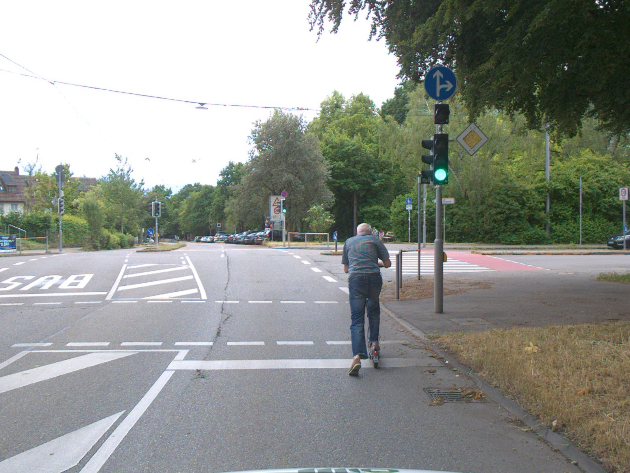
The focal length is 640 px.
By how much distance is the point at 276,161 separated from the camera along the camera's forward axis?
167ft

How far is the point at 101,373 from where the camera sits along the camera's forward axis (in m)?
6.86

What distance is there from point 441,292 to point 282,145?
122 feet

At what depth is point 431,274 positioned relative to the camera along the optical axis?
21.1 metres

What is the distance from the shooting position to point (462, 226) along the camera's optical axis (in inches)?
1686

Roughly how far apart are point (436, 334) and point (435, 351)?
0.83 m

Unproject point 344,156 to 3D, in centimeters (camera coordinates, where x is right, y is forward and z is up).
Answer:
(284, 6061, 726)

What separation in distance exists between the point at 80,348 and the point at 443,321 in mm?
5527

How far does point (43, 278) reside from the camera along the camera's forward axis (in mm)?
18769

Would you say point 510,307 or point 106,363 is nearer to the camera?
point 106,363

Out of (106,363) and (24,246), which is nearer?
(106,363)

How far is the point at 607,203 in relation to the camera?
42301mm

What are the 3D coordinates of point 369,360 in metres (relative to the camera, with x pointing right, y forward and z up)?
(0.60, 6.97, -1.29)

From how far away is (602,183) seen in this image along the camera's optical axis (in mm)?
42584

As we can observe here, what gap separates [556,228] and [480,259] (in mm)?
17203

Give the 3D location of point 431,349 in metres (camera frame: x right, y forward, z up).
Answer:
(1.54, 8.40, -1.42)

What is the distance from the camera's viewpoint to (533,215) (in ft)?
140

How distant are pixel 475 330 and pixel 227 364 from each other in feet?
12.6

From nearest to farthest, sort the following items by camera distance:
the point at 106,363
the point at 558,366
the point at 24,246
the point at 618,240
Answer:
1. the point at 558,366
2. the point at 106,363
3. the point at 618,240
4. the point at 24,246

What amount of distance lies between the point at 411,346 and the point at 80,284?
1114cm

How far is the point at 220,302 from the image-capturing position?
13222 mm

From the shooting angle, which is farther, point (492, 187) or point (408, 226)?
point (408, 226)

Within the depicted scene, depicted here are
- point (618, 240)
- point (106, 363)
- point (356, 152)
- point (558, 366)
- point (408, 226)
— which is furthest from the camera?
point (356, 152)
